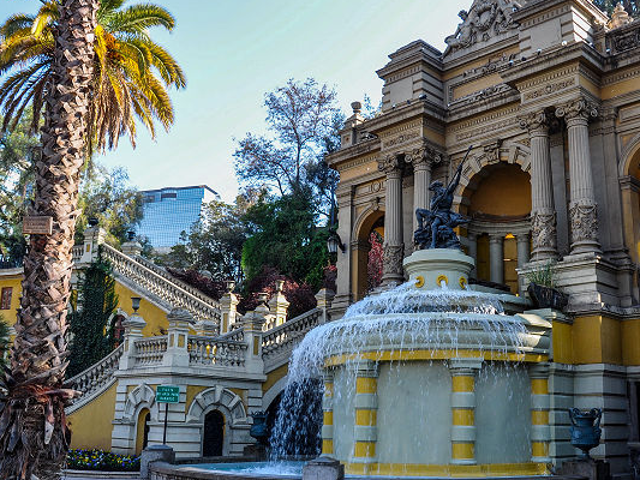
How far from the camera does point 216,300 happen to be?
35.5m

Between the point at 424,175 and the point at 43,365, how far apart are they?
58.4 feet

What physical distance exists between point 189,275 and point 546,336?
94.2ft

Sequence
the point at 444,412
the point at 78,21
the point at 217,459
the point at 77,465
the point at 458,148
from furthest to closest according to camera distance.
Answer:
the point at 458,148, the point at 77,465, the point at 217,459, the point at 444,412, the point at 78,21

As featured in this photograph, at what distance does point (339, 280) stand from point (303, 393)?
8.85 meters

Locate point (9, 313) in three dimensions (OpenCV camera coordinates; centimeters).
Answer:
(-1598, 382, 3798)

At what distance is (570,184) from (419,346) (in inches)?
374

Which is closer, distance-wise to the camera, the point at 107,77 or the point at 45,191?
the point at 45,191

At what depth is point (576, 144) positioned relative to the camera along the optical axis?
19626mm

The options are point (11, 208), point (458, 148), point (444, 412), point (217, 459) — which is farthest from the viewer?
point (11, 208)

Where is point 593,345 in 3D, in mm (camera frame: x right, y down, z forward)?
(6314, 2423, 16256)

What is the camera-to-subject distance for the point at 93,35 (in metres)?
9.12

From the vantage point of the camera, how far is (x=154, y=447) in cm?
1505

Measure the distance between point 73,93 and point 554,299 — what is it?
475 inches

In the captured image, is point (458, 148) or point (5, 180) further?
point (5, 180)

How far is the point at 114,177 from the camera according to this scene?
51085 mm

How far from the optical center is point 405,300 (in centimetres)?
1556

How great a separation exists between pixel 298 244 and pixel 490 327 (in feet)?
87.4

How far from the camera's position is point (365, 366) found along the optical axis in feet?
42.7

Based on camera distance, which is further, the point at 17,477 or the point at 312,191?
the point at 312,191

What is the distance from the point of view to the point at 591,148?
20.5 meters

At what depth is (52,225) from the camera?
8100 mm

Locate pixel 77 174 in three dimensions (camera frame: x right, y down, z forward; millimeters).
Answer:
(-2821, -760, 8592)
